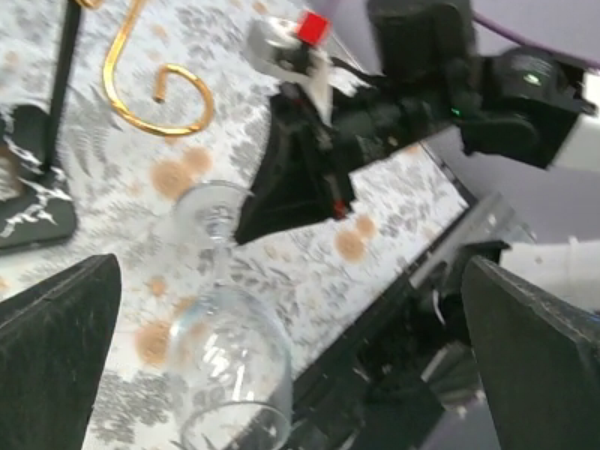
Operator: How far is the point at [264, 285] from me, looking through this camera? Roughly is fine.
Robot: Somewhere near 61 centimetres.
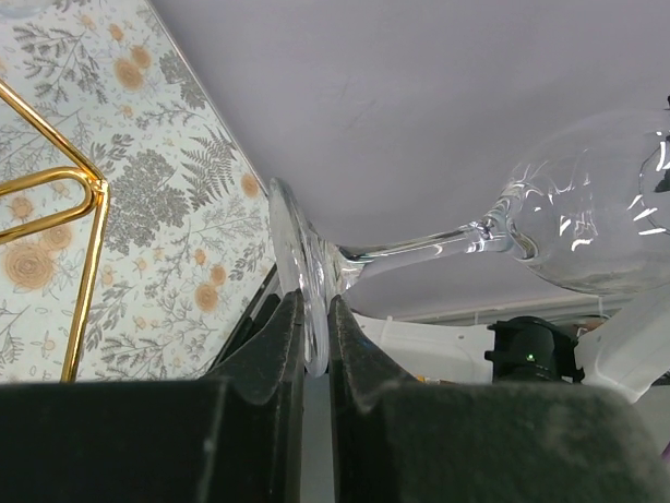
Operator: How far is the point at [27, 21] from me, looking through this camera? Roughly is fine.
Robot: Somewhere near 44 centimetres.
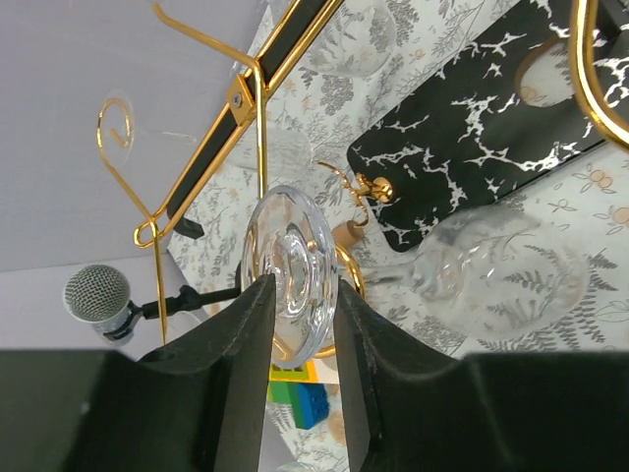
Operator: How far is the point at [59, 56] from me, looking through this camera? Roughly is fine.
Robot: Somewhere near 46 centimetres.
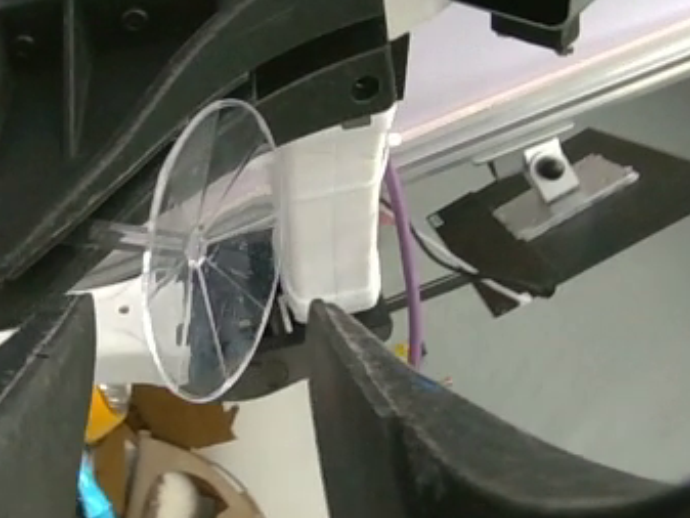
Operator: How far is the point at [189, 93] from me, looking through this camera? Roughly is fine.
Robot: Somewhere near 18 centimetres.
